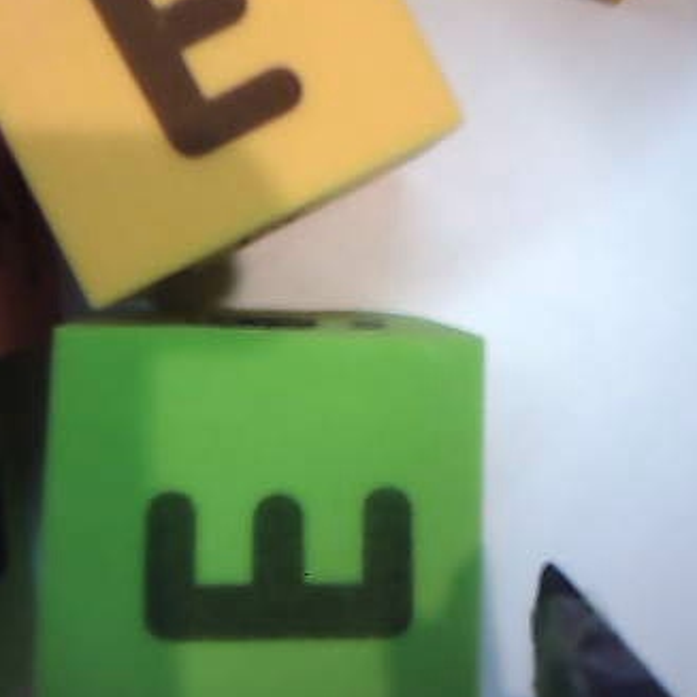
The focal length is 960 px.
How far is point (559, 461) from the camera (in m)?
0.163
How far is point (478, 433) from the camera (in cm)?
11.4
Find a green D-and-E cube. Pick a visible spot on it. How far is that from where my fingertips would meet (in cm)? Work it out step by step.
Where the fingertips would meet: pixel (228, 599), depth ≈ 9.5 cm
Green D-and-E cube: pixel (258, 538), depth ≈ 11.2 cm
Forward = object depth − fingertip depth = 11.2 − 9.5 = 1.7 cm
Right of the fingertips ≈ 0.2 cm
Down from the fingertips ≈ 0.0 cm
Straight-line distance = √(forward² + right² + down²) = √(1.7² + 0.2² + 0.0²) = 1.7 cm
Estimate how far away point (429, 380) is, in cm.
11.4
